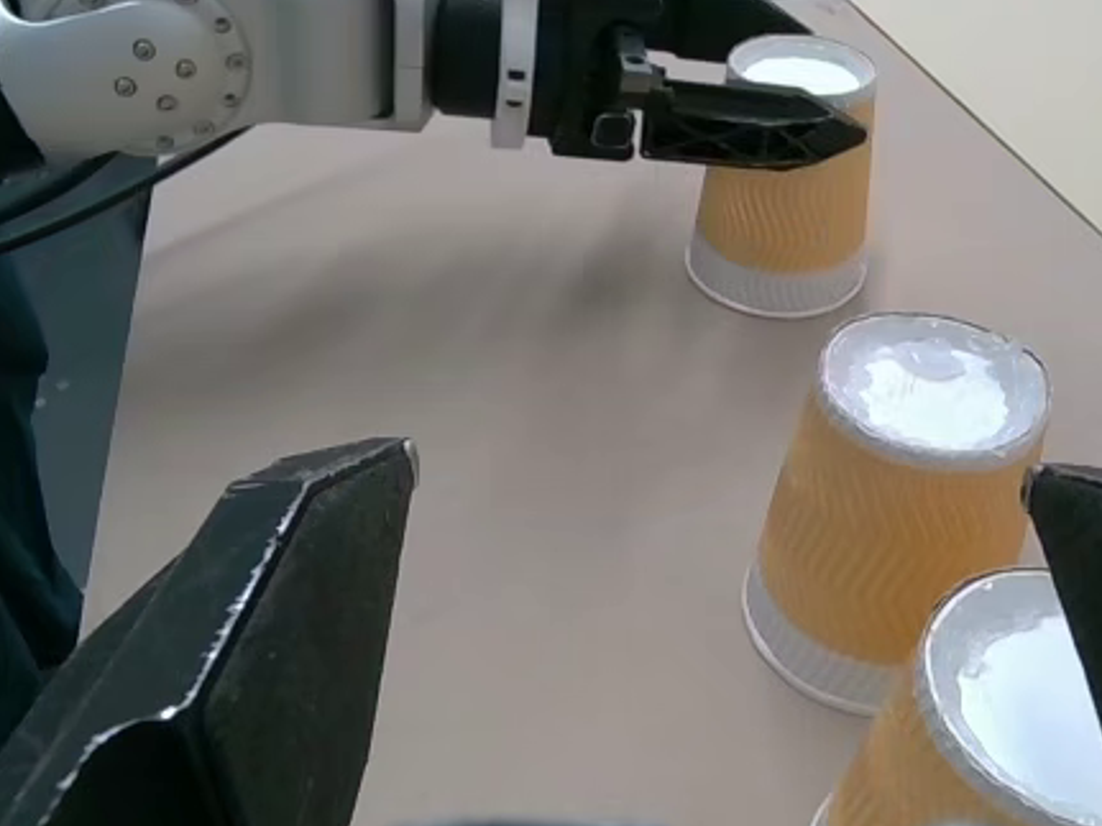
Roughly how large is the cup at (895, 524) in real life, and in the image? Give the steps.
Real span ≈ 10.3 cm
Edges: (835, 707), (963, 324)
Apparent span = √((963 - 835)² + (707 - 324)²) = 404 px
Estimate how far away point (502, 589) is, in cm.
29.3
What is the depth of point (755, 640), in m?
0.279
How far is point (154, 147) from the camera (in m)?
0.308
